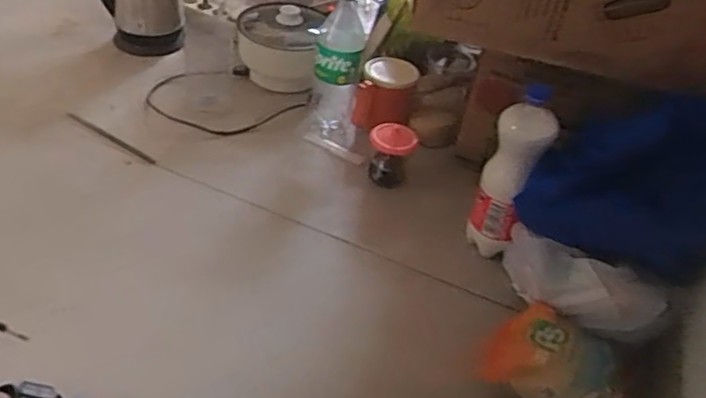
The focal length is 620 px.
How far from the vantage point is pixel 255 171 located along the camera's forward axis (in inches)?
41.44

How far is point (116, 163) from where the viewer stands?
40.64 inches

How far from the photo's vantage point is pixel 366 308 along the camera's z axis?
2.830ft

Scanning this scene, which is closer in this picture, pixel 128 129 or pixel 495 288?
pixel 495 288

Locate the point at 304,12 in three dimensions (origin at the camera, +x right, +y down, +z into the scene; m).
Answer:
(-0.100, -0.383, 1.265)

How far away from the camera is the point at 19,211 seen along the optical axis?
0.976 metres

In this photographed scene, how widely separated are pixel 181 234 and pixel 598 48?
2.169 ft

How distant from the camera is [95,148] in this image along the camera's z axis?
1.050 metres

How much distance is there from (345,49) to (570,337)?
22.17 inches

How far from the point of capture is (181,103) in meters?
1.157

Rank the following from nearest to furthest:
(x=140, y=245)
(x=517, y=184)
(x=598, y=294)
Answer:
(x=598, y=294) < (x=517, y=184) < (x=140, y=245)

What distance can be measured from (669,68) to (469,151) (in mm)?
365

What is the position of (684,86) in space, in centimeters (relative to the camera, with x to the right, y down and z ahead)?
(39.4, -13.6, 78.0)

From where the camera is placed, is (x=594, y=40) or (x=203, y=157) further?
(x=203, y=157)

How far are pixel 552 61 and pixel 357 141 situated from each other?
1.297 feet

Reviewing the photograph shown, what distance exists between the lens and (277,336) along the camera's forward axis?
86.4 centimetres

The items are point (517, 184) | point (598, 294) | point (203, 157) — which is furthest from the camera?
point (203, 157)

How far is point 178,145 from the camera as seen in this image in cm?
106.7

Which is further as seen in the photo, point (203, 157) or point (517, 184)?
point (203, 157)

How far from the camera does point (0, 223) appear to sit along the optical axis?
0.956 metres

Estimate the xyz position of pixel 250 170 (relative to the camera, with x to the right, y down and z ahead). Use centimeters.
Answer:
(-17.6, -4.8, 104.9)

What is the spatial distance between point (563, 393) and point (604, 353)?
98 mm

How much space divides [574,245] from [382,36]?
618 millimetres
